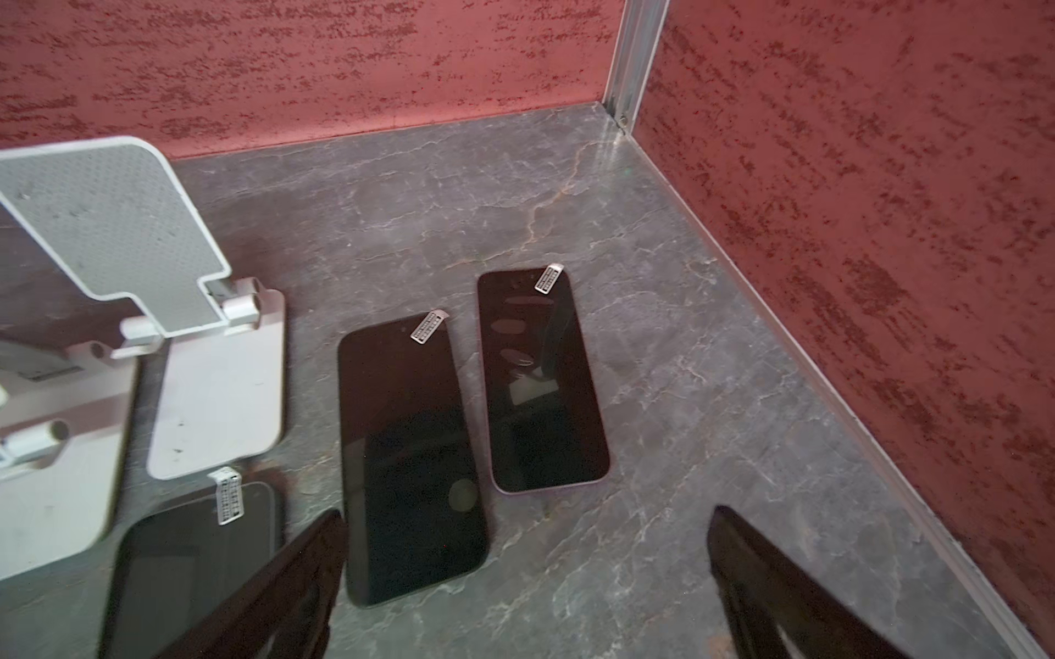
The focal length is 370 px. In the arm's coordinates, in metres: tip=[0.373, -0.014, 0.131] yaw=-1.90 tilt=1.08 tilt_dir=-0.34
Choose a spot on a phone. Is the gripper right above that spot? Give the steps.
Phone: pixel (544, 413)
Spot straight below the gripper: (513, 565)
Gap right in the picture ~ 0.019 m
Gap up in the picture ~ 0.073 m
Picture right, in the arm's axes = (cos(yaw), sin(yaw)) = (cos(-1.90), sin(-1.90)) = (-0.323, -0.946)
Picture up, in the arm's axes = (-sin(yaw), cos(yaw)) = (0.946, -0.323)
Move = gap right * picture right + gap up * picture up = 0.019 * (-0.323, -0.946) + 0.073 * (0.946, -0.323) = (0.063, -0.042) m
New position = tip + move = (0.373, -0.014) + (0.063, -0.042) = (0.436, -0.056) m
Distance to move = sqrt(0.063**2 + (-0.042)**2) = 0.076 m
Lined up (within 0.02 m)? 0.076 >= 0.02, so no
